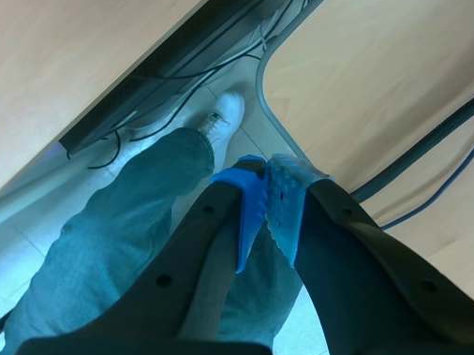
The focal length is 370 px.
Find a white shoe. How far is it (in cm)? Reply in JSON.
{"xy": [221, 125], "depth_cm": 109.1}
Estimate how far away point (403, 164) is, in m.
0.37
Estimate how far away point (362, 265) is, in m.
0.08
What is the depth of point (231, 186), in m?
0.10
